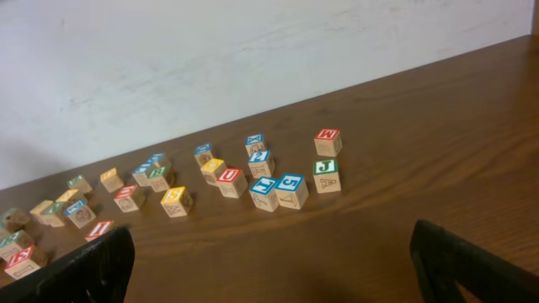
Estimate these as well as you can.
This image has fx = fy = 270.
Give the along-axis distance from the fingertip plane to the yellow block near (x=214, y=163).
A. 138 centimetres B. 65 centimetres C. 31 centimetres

C

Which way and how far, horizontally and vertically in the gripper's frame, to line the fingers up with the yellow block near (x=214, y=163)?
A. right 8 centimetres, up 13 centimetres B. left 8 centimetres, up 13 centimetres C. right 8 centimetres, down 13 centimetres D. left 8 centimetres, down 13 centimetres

D

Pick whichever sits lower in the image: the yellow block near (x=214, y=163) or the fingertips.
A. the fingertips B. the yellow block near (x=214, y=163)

A

